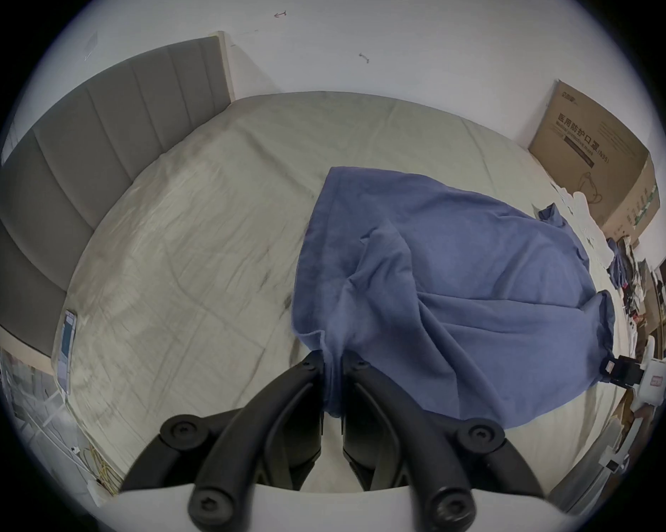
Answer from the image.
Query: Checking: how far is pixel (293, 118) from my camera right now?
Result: Roughly 42.9 cm from the viewpoint.
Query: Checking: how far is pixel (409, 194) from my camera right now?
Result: Roughly 24.8 cm from the viewpoint.
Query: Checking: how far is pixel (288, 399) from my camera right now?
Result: Roughly 6.4 cm from the viewpoint.
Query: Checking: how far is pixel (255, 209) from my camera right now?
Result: Roughly 24.3 cm from the viewpoint.
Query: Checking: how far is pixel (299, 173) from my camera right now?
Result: Roughly 28.1 cm from the viewpoint.
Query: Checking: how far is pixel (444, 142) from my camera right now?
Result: Roughly 39.1 cm from the viewpoint.
